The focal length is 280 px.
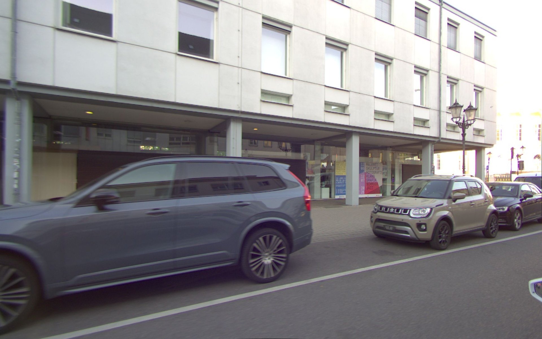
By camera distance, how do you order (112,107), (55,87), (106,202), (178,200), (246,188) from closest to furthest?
(106,202) → (178,200) → (246,188) → (55,87) → (112,107)

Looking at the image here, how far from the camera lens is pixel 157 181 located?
188 inches

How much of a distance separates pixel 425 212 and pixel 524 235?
3.51 m

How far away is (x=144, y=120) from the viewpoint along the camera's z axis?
11.2 meters

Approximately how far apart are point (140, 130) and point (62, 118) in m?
3.07

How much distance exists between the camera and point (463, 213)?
21.2 ft

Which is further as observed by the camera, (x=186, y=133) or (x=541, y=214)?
(x=186, y=133)

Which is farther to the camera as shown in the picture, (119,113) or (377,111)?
(377,111)

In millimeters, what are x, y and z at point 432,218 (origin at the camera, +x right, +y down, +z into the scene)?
(3335, 937, 5808)

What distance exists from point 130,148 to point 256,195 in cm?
981

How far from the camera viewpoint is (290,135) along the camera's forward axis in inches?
598

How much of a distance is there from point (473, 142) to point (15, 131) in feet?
77.8

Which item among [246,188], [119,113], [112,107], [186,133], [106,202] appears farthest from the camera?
[186,133]

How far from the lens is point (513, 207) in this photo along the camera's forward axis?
8.42 meters

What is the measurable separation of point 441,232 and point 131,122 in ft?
37.8

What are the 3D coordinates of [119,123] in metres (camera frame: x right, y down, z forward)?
(-6.36, -1.92, 11.54)

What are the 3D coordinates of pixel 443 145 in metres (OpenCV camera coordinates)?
(12.35, -1.84, 20.09)

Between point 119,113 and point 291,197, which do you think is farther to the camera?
point 119,113

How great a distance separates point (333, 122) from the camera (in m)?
12.8

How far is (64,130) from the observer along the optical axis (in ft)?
44.5

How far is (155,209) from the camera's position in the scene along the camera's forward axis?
3.27 meters

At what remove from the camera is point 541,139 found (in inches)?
1777

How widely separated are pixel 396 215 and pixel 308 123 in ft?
22.5
